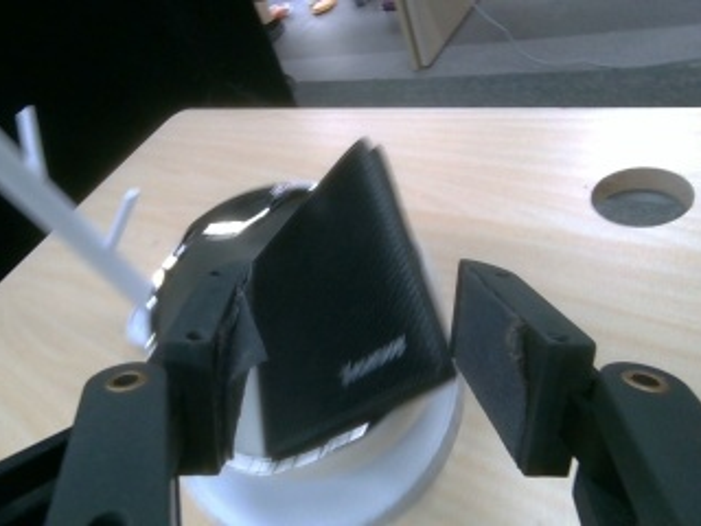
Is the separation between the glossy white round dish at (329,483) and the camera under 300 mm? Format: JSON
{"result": true}
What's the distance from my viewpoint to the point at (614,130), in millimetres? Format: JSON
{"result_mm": 339}
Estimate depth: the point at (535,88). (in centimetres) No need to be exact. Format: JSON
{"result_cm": 152}
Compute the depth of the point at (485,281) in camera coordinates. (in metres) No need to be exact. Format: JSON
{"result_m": 0.09}
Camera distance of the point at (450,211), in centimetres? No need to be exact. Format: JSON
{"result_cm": 34}
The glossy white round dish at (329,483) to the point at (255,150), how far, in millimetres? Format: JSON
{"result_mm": 344}
